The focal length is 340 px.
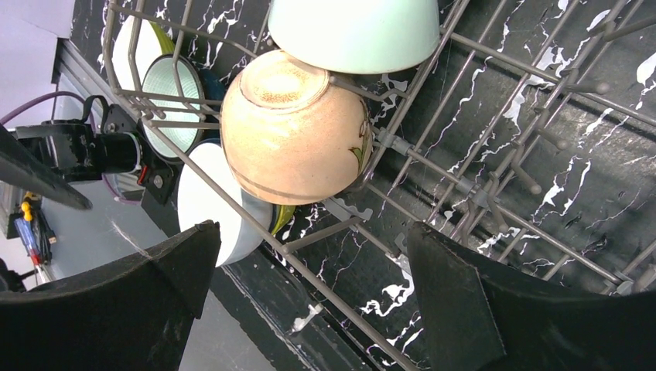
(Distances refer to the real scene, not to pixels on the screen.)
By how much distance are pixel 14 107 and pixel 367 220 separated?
0.741 m

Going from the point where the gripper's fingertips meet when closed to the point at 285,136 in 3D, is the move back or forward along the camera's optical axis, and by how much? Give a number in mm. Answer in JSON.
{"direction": "forward", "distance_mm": 54}

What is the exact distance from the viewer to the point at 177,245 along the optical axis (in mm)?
109

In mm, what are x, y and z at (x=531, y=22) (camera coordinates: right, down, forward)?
(151, -123, 246)

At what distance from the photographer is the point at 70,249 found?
0.748m

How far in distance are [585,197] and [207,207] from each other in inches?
12.43

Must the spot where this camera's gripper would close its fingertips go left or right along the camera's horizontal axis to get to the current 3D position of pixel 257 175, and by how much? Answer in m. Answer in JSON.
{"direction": "left", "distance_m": 0.039}

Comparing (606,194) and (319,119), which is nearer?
(319,119)

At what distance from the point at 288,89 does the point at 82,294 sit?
0.170 metres

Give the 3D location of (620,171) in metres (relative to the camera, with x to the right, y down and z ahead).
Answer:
(0.203, -0.012, 0.231)

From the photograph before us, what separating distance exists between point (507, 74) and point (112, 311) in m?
0.288

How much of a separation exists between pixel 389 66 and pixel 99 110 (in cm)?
58.7

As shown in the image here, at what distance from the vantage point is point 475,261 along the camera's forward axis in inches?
3.78

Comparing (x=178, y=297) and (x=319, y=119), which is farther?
(x=319, y=119)

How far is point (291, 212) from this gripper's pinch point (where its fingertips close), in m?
0.223

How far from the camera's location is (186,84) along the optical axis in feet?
1.170

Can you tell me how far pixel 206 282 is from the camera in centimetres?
13.4

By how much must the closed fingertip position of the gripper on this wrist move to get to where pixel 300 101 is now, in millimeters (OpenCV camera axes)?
(-9, -71, 55)

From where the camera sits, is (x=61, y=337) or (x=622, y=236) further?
(x=622, y=236)

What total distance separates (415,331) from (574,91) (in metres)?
0.245

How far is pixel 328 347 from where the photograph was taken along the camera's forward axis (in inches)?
15.34

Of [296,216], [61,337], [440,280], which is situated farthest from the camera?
[296,216]

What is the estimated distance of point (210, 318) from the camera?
19.66 inches

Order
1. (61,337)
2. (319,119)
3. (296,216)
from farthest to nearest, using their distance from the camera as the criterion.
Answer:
(296,216), (319,119), (61,337)

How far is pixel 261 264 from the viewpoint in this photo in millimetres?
430

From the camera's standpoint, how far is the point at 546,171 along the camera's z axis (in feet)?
0.832

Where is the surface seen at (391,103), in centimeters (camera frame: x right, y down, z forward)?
(5.9, -7.9, 31.2)
